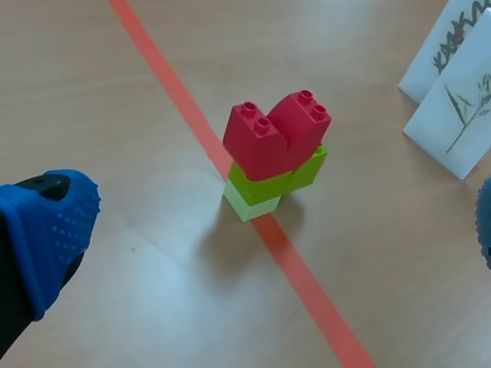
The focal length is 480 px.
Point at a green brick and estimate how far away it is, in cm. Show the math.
Position in the image: (255, 193)
Endpoints: (233, 183), (287, 191)
Span in the image = √((287 - 233)² + (191 - 183)²) = 55 px
Actual span ≈ 4.3 cm
Distance from the camera = focal length · actual span / span in the image = 480 · 4.3 / 55 = 37.5 cm
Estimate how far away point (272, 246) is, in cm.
36.1
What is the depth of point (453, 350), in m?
0.336
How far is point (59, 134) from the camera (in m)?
0.387
